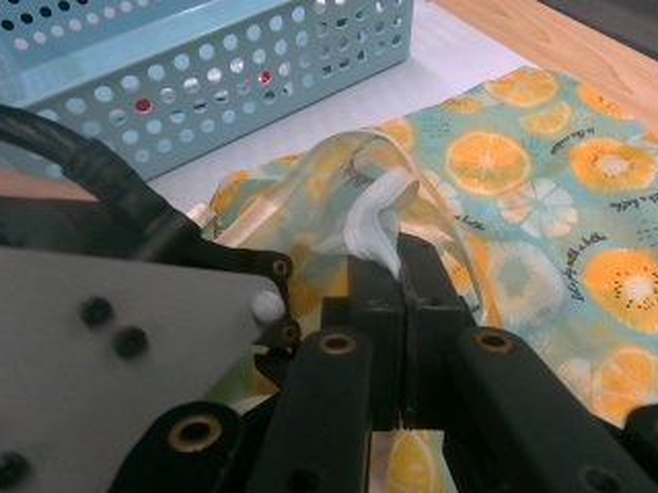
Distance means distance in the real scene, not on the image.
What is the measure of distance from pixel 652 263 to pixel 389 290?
0.642ft

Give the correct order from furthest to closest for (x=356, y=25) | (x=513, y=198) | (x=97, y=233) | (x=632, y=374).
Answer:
(x=356, y=25) > (x=513, y=198) > (x=632, y=374) > (x=97, y=233)

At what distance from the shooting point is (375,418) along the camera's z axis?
7.9cm

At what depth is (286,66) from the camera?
28.6cm

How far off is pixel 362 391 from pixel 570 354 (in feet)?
0.578

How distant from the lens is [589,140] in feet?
0.860

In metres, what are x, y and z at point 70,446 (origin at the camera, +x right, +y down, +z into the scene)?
(-0.045, 0.035, 0.079)

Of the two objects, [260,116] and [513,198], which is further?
[260,116]

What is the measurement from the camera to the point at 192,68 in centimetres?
25.1

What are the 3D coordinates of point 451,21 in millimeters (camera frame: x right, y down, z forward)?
(102, -187, 365)

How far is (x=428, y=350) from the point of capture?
7.8cm

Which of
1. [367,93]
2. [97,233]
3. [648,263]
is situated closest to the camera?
[97,233]

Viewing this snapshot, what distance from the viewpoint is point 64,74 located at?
0.377 m

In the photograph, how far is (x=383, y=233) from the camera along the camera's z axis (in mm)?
107

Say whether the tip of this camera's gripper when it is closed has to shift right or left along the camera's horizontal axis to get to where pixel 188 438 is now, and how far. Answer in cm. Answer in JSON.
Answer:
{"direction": "left", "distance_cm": 3.2}

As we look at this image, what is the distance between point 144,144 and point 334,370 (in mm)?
247

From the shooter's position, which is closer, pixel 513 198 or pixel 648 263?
pixel 648 263

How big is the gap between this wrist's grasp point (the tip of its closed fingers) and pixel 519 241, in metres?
0.151

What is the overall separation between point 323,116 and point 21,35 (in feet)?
0.870

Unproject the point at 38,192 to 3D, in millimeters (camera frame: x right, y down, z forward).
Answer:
(-62, -12, 97)

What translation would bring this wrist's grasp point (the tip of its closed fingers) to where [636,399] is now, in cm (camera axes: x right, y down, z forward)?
(11.8, 5.9, 7.2)

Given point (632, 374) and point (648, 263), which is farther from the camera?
point (648, 263)

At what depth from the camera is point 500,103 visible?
29.0cm

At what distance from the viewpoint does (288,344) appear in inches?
5.73

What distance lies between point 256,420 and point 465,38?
363 mm

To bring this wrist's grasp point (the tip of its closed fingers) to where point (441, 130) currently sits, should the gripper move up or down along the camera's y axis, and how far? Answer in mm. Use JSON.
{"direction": "up", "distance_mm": 81}

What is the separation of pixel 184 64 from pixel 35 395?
0.713 feet
